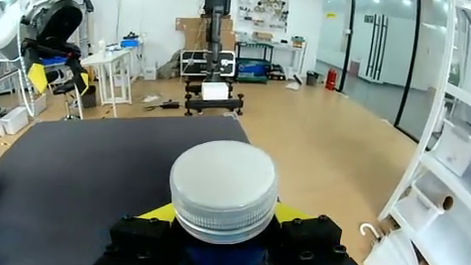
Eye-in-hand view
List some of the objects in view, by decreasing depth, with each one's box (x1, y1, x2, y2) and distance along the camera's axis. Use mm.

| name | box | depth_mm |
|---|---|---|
| black trash can | [306, 70, 319, 86] | 4023 |
| red fire extinguisher | [325, 68, 337, 90] | 3957 |
| cardboard box | [183, 30, 235, 52] | 3499 |
| cardboard box | [176, 16, 233, 31] | 3434 |
| white table | [81, 49, 132, 117] | 1680 |

